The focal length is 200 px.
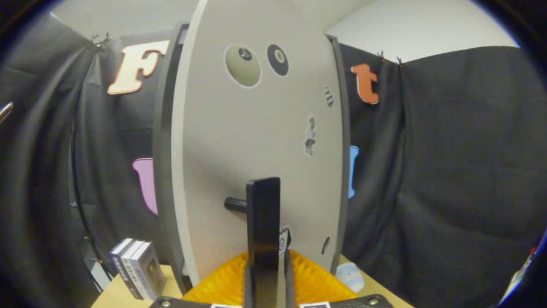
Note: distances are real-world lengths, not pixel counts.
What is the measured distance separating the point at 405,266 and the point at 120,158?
3.911 ft

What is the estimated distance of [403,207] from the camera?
0.65m

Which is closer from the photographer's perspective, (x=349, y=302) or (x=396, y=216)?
(x=349, y=302)

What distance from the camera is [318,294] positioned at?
7.1 cm

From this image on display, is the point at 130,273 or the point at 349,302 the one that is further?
the point at 130,273

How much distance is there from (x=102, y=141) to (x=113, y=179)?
15.8 centimetres

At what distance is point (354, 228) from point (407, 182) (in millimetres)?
304

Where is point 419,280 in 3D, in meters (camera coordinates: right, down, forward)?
(0.599, 0.558, 0.481)

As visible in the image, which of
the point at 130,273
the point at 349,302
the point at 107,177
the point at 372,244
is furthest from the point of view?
the point at 372,244

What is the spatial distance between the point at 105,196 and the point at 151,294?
1.446 feet

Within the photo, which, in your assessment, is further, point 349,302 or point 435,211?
point 435,211

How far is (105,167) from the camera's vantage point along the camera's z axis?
0.51 m

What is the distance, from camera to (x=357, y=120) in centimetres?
67.3

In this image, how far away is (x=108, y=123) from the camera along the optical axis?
20.48 inches

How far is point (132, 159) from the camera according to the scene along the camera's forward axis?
542 mm

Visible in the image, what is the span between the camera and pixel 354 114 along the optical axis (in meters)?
0.67

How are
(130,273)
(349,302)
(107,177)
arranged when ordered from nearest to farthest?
1. (349,302)
2. (130,273)
3. (107,177)

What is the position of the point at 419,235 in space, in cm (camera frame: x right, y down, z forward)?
(56.8, 33.9, 55.7)

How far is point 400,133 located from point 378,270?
72.1 centimetres

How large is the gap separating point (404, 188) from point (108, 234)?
117.3 cm

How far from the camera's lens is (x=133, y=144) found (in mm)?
545

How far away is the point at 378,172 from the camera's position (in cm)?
67.2

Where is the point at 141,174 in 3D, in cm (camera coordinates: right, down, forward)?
(-42.5, 6.3, 54.6)
